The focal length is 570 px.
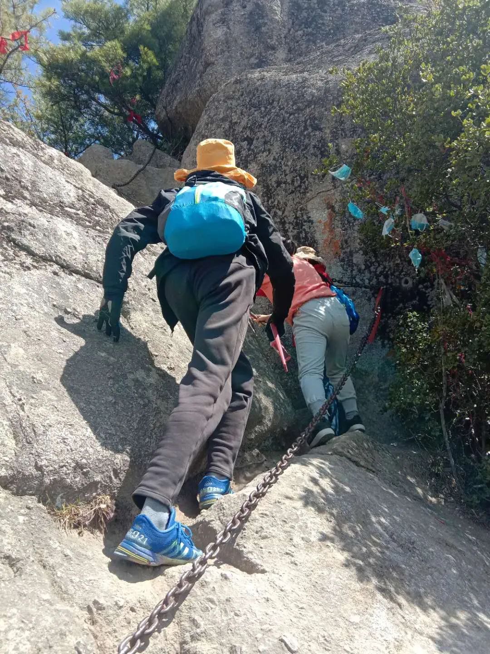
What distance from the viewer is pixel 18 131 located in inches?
194

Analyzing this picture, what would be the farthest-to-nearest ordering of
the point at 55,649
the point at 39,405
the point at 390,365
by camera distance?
1. the point at 390,365
2. the point at 39,405
3. the point at 55,649

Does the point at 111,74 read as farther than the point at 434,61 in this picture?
Yes

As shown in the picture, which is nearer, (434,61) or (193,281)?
(193,281)

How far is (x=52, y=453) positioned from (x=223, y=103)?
5399 millimetres

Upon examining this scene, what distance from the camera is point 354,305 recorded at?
5.18 metres

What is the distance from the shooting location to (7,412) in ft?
9.09

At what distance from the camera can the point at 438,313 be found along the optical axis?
14.0 feet

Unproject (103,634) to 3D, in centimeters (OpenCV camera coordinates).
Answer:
(-53, 114, 211)

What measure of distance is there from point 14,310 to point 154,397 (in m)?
0.97

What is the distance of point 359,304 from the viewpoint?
5379mm

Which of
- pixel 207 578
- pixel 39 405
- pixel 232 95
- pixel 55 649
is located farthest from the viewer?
pixel 232 95

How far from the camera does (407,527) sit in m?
3.09

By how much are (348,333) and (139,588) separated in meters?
2.73

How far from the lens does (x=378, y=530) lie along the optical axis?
2941mm

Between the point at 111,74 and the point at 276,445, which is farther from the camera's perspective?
the point at 111,74

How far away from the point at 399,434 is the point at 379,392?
52 centimetres

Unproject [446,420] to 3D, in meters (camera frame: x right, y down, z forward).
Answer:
(1.52, 0.70, 4.27)

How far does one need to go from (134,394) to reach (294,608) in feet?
5.25

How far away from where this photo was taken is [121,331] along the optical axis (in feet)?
12.6

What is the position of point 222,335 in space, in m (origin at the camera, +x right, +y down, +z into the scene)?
(-0.12, 0.05, 3.06)

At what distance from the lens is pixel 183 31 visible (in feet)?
37.7

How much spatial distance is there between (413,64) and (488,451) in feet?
10.1
